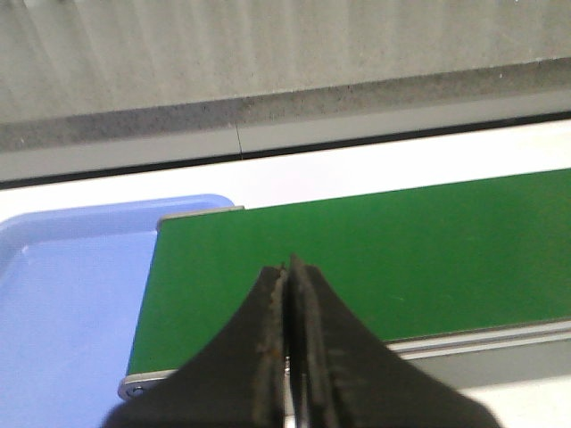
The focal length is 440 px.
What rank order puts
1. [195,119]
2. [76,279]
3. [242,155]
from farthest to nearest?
[242,155]
[195,119]
[76,279]

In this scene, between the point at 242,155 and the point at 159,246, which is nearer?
the point at 159,246

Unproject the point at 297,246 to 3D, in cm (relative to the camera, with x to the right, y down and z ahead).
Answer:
(0.9, 4.2, 35.4)

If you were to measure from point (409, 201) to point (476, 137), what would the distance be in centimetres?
23.2

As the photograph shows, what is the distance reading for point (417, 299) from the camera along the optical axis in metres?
0.30

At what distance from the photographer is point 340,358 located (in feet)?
0.23

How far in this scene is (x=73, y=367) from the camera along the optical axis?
362 millimetres

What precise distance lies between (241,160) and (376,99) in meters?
0.19

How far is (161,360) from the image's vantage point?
286mm

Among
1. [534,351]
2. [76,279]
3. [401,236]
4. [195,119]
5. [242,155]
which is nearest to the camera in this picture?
[534,351]

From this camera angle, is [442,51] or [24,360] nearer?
[24,360]

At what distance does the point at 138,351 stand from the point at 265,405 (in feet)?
0.86

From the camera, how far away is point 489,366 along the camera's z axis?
31.0 centimetres

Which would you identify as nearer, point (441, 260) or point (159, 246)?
point (441, 260)

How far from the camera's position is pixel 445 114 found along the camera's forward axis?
0.57 m

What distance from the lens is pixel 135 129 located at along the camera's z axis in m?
0.55

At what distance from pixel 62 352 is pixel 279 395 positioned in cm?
37.1

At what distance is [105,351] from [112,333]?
0.055 ft

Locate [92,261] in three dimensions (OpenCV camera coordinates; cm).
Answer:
(-20.1, 7.0, 45.6)

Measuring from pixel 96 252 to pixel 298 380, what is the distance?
0.41 meters

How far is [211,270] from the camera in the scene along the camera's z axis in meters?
0.34

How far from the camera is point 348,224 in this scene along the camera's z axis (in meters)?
0.37

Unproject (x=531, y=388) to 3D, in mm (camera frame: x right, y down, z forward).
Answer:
(176, 139, 316)
